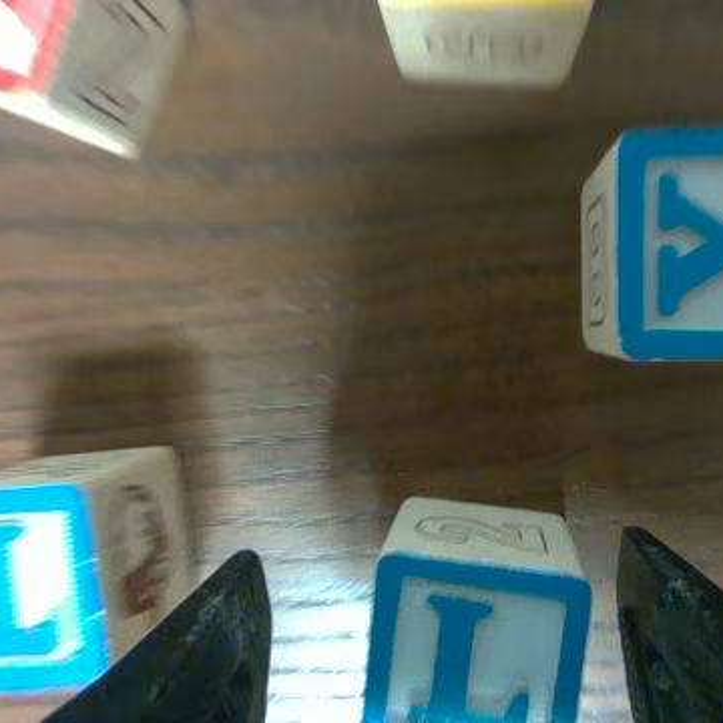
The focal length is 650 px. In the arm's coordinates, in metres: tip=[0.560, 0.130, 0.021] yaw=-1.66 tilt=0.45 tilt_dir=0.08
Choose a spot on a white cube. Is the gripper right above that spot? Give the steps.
White cube: at (480, 609)
Going straight down, the gripper lands at: (421, 597)
Offset right in the picture ≈ 0.009 m
Offset up in the picture ≈ 0.001 m
Picture right, in the arm's axes = (cos(yaw), sin(yaw)) = (cos(-1.66), sin(-1.66)) = (-0.089, -0.996)
Picture up, in the arm's axes = (-sin(yaw), cos(yaw)) = (0.996, -0.089)
Move = offset right × picture right + offset up × picture up = 0.009 × (-0.089, -0.996) + 0.001 × (0.996, -0.089) = (0.000, -0.009) m
Goal = tip + move = (0.560, 0.130) + (0.000, -0.009) = (0.560, 0.121) m
Length of the move = √(0.000² + (-0.009)²) = 0.009 m
Lined up (within 0.02 m)? 0.009 < 0.02, so yes
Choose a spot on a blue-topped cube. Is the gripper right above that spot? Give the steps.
Blue-topped cube: at (721, 258)
Going straight down, the gripper lands at: (421, 597)
Offset right in the picture ≈ 0.040 m
Offset up in the picture ≈ 0.049 m
Picture right, in the arm's axes = (cos(yaw), sin(yaw)) = (cos(-1.66), sin(-1.66)) = (-0.089, -0.996)
Picture up, in the arm's axes = (-sin(yaw), cos(yaw)) = (0.996, -0.089)
Move = offset right × picture right + offset up × picture up = 0.040 × (-0.089, -0.996) + 0.049 × (0.996, -0.089) = (0.045, -0.044) m
Goal = tip + move = (0.560, 0.130) + (0.045, -0.044) = (0.605, 0.086) m
Length of the move = √(0.045² + (-0.044)²) = 0.063 m
Lined up (within 0.02 m)? 0.063 ≥ 0.02, so no
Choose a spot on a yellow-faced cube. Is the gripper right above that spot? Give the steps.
Yellow-faced cube: at (466, 41)
Going straight down, the gripper lands at: (421, 597)
Offset right in the picture ≈ 0.007 m
Offset up in the picture ≈ 0.084 m
Picture right, in the arm's axes = (cos(yaw), sin(yaw)) = (cos(-1.66), sin(-1.66)) = (-0.089, -0.996)
Picture up, in the arm's axes = (-sin(yaw), cos(yaw)) = (0.996, -0.089)
Move = offset right × picture right + offset up × picture up = 0.007 × (-0.089, -0.996) + 0.084 × (0.996, -0.089) = (0.083, -0.014) m
Goal = tip + move = (0.560, 0.130) + (0.083, -0.014) = (0.643, 0.116) m
Length of the move = √(0.083² + (-0.014)²) = 0.084 m
Lined up (within 0.02 m)? 0.084 ≥ 0.02, so no
